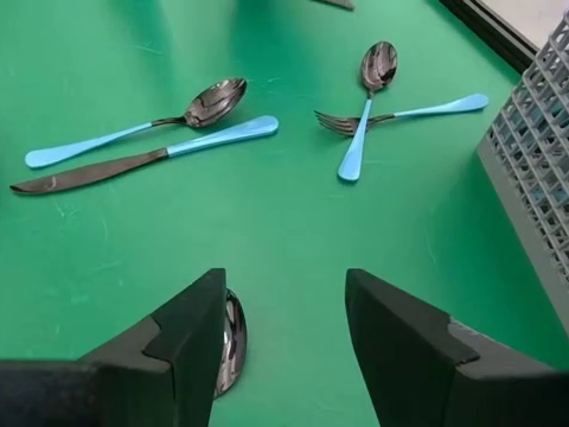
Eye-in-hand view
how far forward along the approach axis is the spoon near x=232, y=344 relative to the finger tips It's 3.7 in.
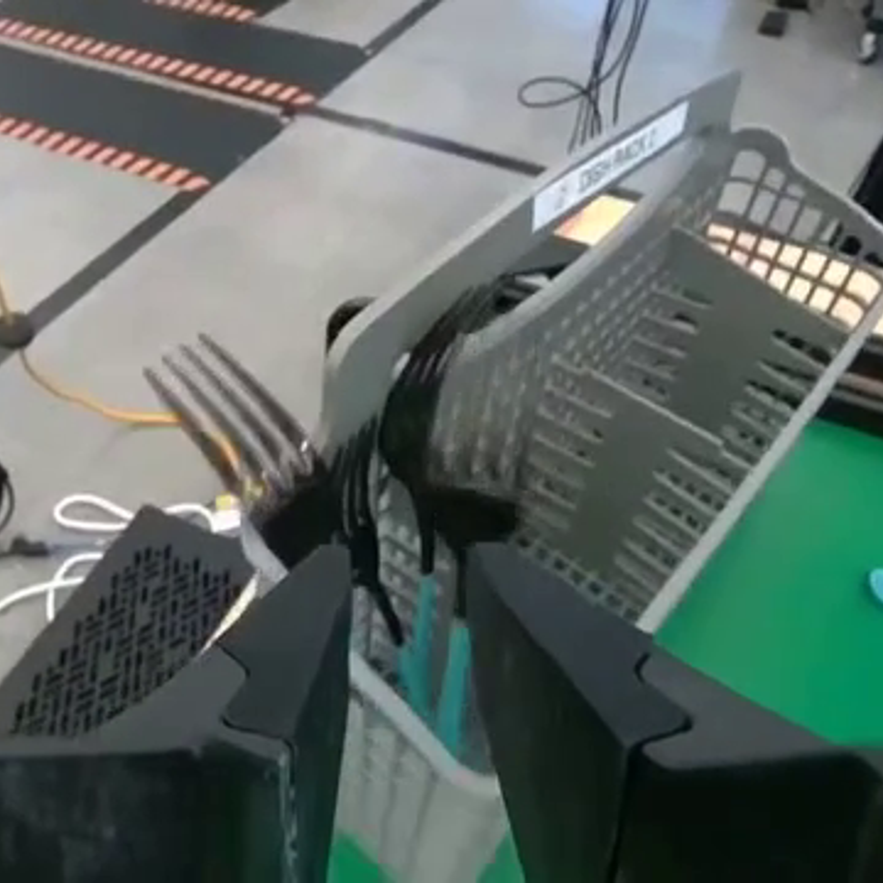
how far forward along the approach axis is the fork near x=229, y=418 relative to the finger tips It's 4.1 in.
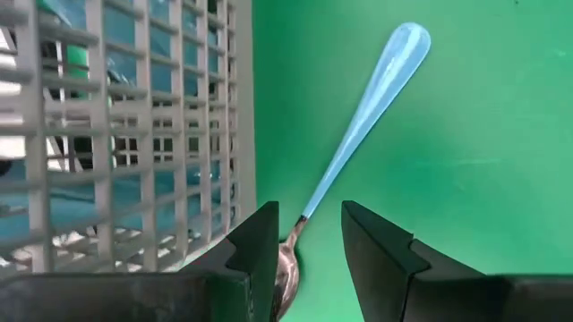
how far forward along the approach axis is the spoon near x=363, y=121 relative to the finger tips It's 1.4 in.
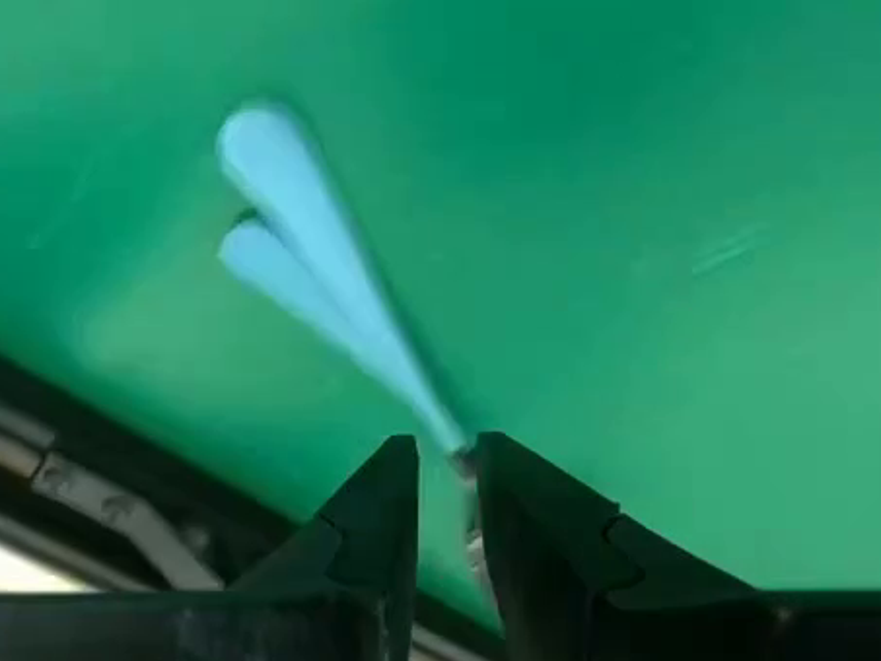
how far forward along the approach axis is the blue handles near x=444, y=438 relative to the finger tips It's 2.8 in.
